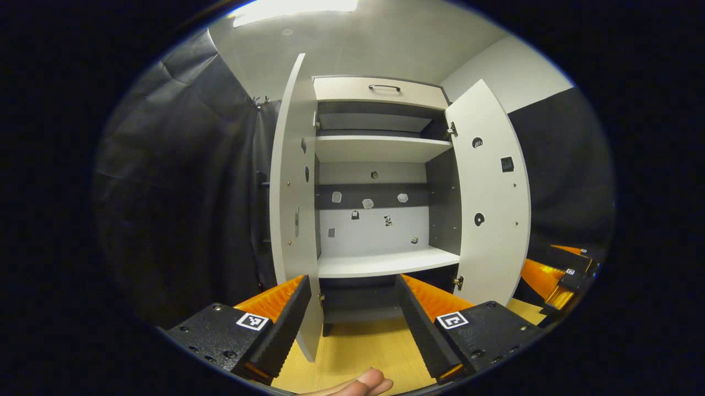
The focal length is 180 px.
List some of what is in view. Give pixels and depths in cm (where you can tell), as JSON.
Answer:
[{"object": "shoe cabinet", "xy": [380, 148], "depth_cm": 55.6}, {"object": "dark handle", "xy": [383, 87], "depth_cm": 47.9}, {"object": "floor", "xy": [357, 346]}]

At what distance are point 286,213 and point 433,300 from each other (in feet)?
0.671

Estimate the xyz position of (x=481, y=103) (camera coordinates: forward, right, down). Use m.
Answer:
(0.299, 0.338, -0.290)

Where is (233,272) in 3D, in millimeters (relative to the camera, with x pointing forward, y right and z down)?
(616, -551, 378)

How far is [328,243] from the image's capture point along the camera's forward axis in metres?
0.701

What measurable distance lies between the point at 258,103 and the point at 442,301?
128.8 cm

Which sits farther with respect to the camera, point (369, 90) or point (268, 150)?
point (268, 150)

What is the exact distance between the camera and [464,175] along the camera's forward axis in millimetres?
448

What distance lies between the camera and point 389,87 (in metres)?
0.471

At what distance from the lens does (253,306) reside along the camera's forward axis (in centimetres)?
8.3

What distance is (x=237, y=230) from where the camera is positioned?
2.333 feet

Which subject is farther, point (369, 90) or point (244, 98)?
point (244, 98)

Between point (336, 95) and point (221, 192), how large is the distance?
63.6cm

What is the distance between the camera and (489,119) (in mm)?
292

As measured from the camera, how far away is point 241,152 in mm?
756

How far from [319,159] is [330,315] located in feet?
2.170

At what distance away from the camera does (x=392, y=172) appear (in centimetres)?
73.8
